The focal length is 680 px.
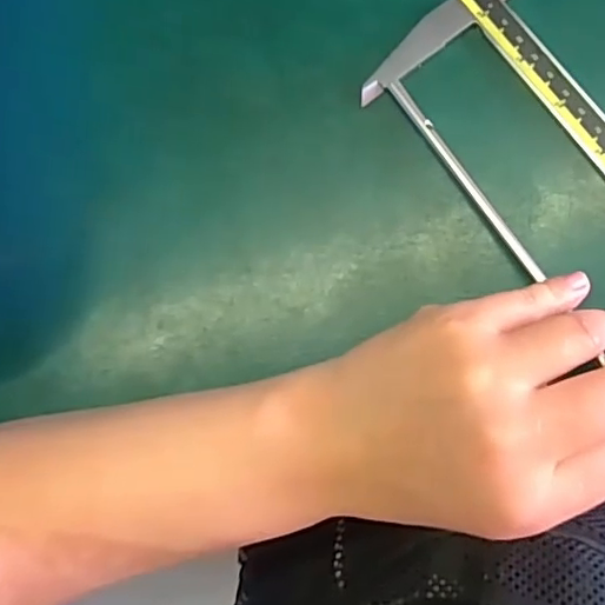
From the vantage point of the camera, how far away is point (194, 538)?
0.239 meters

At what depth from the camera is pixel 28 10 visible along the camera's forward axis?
31.6 cm

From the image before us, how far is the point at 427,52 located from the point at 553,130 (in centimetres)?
6.3

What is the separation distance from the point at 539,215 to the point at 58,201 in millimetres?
194

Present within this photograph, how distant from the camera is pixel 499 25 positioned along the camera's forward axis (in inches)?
10.25

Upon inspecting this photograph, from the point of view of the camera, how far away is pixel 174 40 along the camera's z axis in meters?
0.300

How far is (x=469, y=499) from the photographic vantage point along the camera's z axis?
0.657 ft

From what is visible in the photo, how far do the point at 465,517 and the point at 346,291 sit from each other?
0.340 ft

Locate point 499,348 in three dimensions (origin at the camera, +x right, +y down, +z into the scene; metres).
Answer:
(0.060, 0.013, 0.201)

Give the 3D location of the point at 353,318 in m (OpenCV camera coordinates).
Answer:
(0.023, 0.004, 0.276)

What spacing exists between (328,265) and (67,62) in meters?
0.142

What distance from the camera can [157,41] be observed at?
30.1cm

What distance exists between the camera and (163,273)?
0.960 feet

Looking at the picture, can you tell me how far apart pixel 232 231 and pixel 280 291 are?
3.2 cm

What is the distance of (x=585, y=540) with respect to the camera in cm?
32.8

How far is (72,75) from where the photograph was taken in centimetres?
30.6

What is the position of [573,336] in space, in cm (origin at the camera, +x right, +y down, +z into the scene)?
(8.4, 1.0, 20.1)
